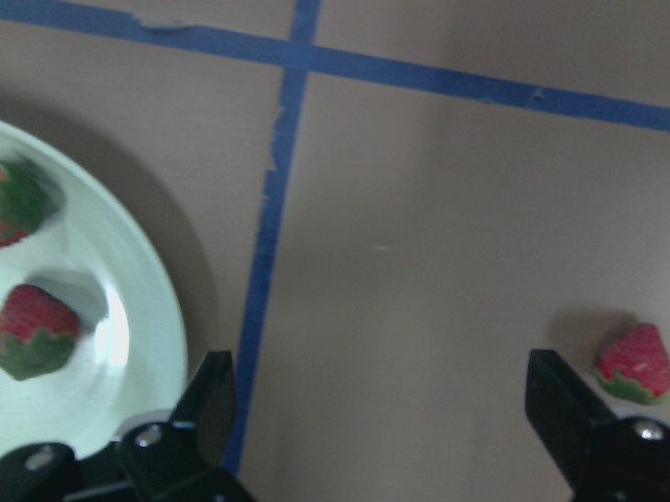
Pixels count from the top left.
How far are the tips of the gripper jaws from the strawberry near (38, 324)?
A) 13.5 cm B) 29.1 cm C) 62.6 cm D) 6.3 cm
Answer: A)
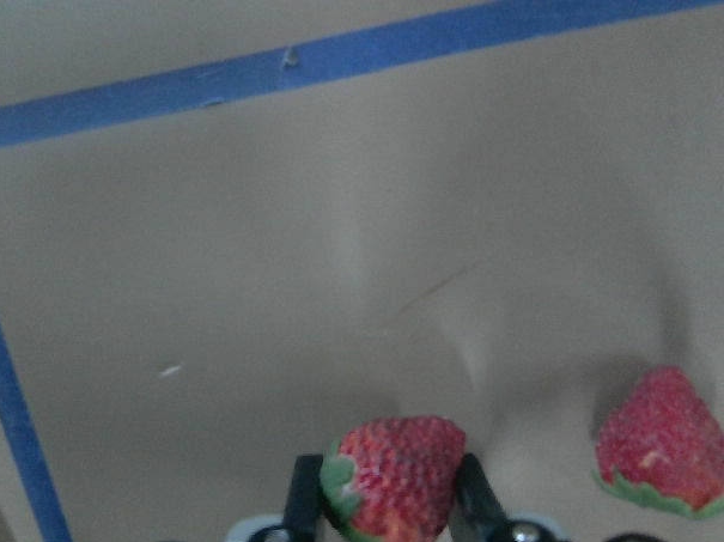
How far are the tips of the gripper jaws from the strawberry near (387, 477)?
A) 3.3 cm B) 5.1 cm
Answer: A)
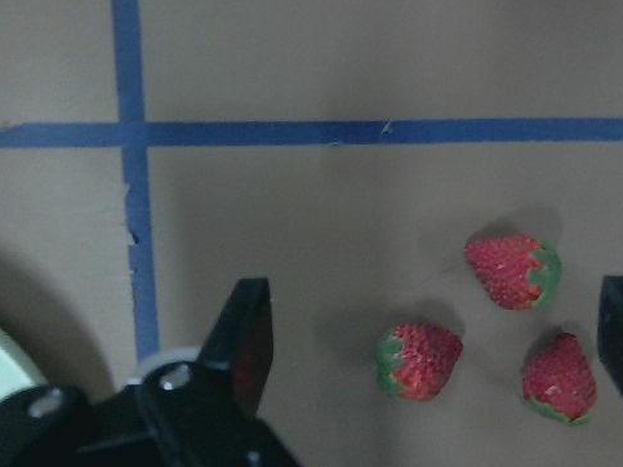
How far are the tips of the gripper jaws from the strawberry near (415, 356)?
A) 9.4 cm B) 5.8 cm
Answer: A)
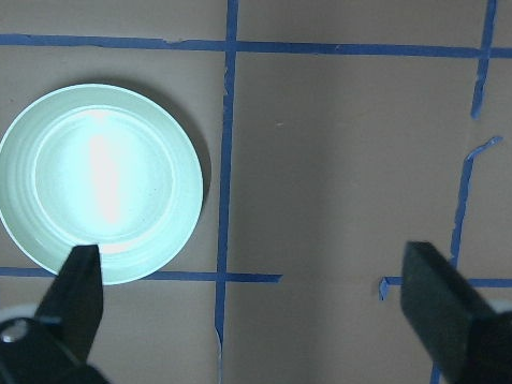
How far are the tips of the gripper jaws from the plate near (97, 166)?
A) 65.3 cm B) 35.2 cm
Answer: B)
